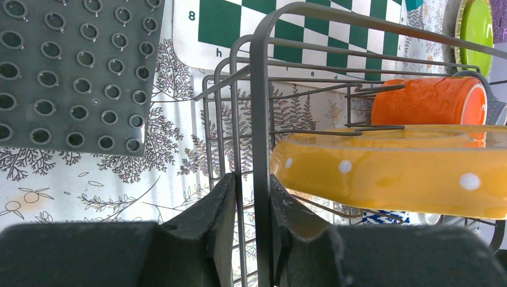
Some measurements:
Q1. If a plan requires the orange cup to be right of the gripper in the camera view, is that requirement met?
A1. yes

Q2. Does the orange cup lie within pixel columns width / 2 to width?
A2. yes

